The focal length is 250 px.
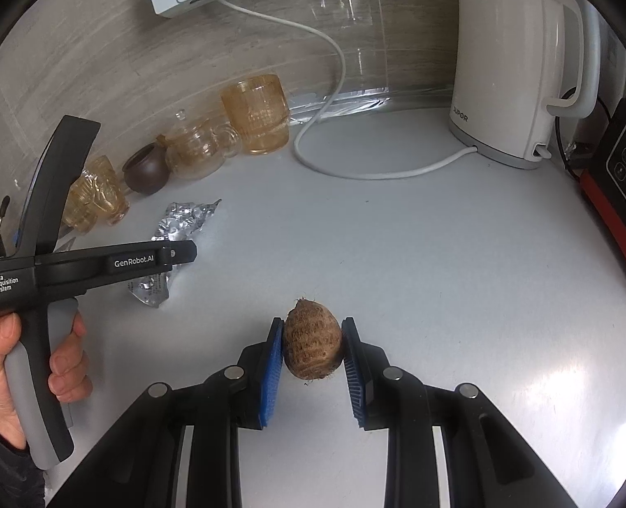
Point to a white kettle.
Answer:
(515, 74)

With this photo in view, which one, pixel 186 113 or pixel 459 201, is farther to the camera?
pixel 186 113

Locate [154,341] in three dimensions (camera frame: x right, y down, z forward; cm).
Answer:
(-13.0, 7.1, 17.0)

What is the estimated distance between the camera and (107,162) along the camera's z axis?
245 mm

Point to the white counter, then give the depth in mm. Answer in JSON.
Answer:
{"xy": [395, 259], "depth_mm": 178}

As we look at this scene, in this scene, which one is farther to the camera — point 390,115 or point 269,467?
point 390,115

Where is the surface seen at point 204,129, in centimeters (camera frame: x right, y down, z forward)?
(-13.0, -15.1, 25.9)

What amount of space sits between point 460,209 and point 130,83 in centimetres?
42.3

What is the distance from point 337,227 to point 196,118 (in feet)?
0.733

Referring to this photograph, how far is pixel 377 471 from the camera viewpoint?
0.099m

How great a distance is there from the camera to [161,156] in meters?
0.280

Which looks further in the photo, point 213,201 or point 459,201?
point 213,201

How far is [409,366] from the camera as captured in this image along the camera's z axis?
133 millimetres

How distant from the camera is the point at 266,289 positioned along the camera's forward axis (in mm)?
182

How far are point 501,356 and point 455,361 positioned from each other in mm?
36

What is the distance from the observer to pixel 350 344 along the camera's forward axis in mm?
94

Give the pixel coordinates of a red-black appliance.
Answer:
(617, 177)

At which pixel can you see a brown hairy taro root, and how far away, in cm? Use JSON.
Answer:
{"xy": [312, 341], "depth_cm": 9.9}

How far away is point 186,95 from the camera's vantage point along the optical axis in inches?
10.35

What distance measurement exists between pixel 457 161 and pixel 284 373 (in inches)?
10.50

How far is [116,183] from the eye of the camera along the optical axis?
0.887 ft
